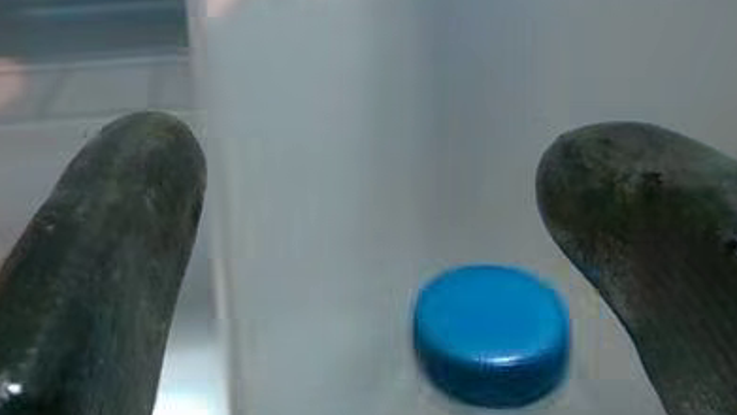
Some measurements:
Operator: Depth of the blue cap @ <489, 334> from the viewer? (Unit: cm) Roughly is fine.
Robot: Roughly 13 cm.
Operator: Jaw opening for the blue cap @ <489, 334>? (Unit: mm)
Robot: 26 mm or so.
